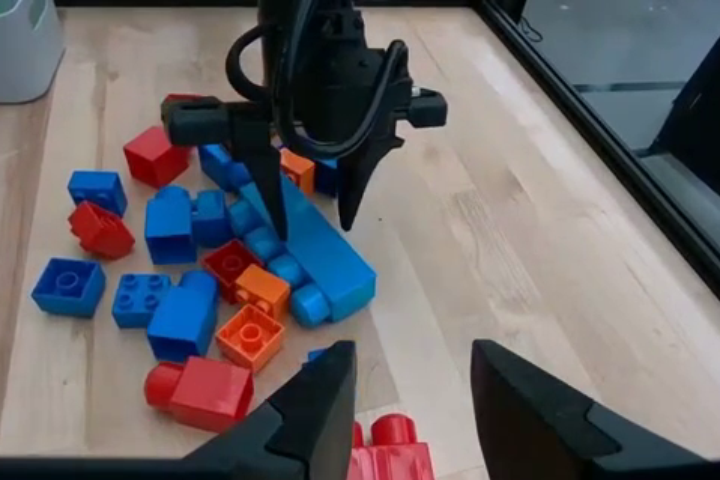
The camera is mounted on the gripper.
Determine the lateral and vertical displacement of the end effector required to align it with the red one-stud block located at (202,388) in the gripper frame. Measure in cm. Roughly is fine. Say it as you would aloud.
Left by ten centimetres and down by ten centimetres

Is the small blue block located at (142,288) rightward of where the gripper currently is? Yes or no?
No

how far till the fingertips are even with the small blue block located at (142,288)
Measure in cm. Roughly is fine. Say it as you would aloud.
Twenty-one centimetres

